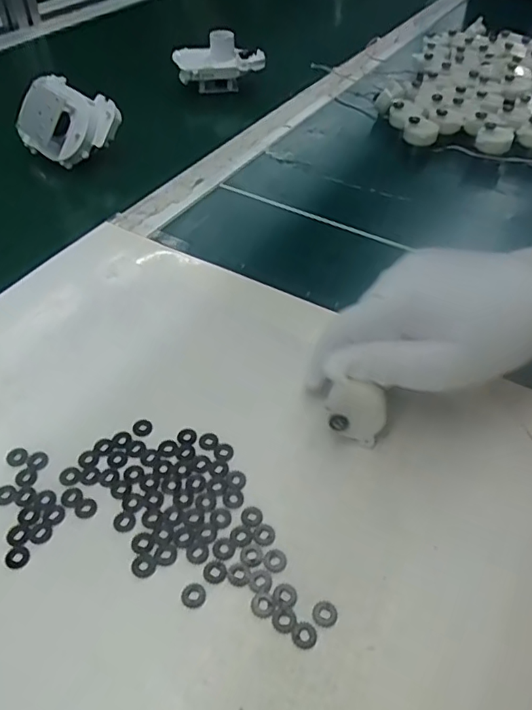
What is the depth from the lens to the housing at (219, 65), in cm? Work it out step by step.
Edges: (171, 58), (266, 58)
Real size across the line of sight ≈ 10.8 cm
Size in the image = 266 − 171 = 95 px
Focal length ≈ 540 px
Depth = focal length × real size ÷ size in the image = 540 × 10.8 ÷ 95 = 61.4 cm
